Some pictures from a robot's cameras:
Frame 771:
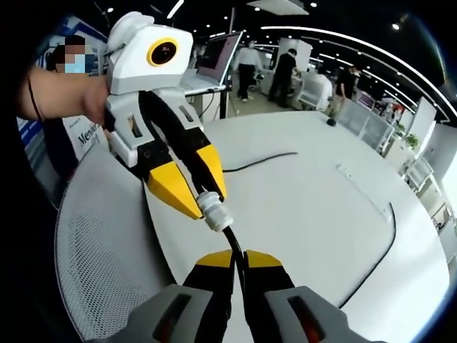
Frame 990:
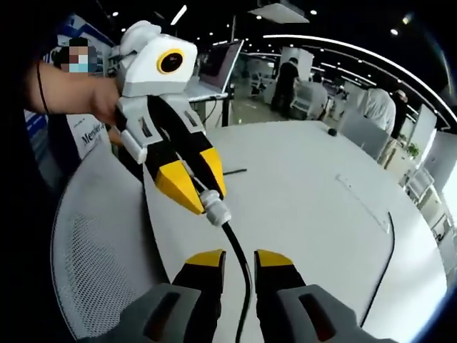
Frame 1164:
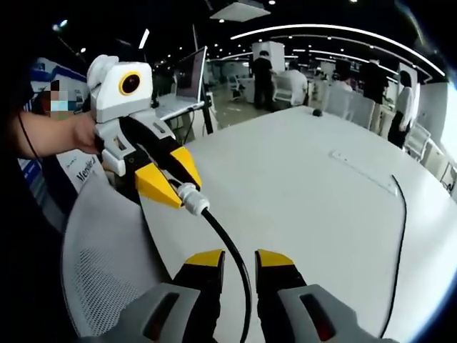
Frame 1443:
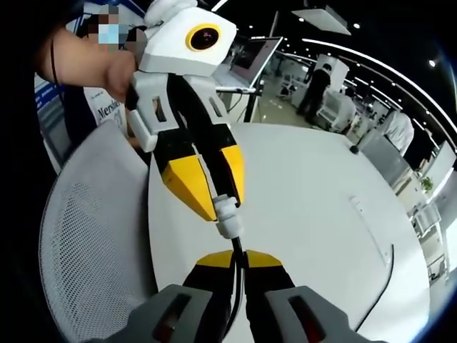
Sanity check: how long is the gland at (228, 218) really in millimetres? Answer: Approximately 33 mm.
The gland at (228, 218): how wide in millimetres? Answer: That'd be about 15 mm.
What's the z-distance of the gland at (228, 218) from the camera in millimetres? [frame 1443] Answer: It's roughly 104 mm from the lens.
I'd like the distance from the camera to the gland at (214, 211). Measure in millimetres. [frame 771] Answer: Maybe 110 mm.
